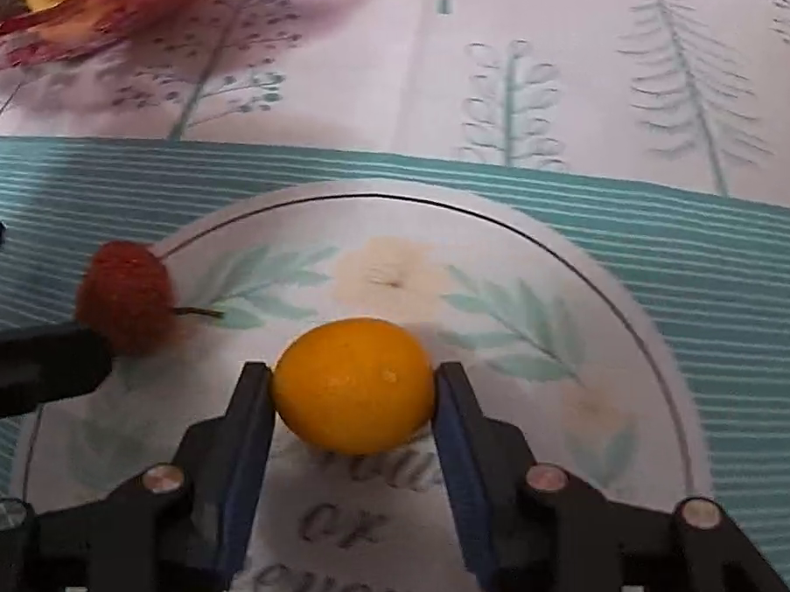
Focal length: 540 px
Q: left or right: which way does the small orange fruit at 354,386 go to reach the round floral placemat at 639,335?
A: Right.
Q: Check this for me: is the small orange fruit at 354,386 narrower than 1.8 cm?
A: No.
